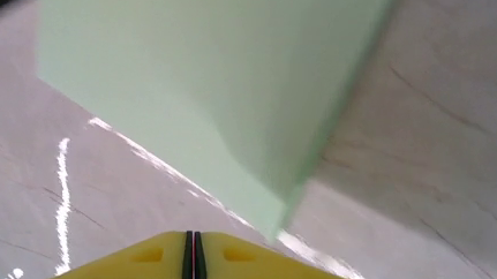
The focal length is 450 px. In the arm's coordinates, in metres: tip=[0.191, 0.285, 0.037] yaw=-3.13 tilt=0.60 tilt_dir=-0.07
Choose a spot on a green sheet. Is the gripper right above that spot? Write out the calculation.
Green sheet: pixel (212, 32)
Where the gripper would land: (258, 181)
Error right in the image: about -0.013 m
Error up in the image: about 0.037 m
Image right, in the arm's axes = (cos(yaw), sin(yaw)) = (cos(-3.13), sin(-3.13)) = (-1.000, -0.012)
Image up, in the arm's axes = (-sin(yaw), cos(yaw)) = (0.012, -1.000)
Move = error right * image right + error up * image up = -0.013 * (-1.000, -0.012) + 0.037 * (0.012, -1.000) = (0.013, -0.037) m
New position = tip + move = (0.191, 0.285) + (0.013, -0.037) = (0.204, 0.248) m
Length of the move = sqrt(0.013^2 + (-0.037)^2) = 0.039 m
Lined up (within 0.02 m)? 0.039 >= 0.02, so no
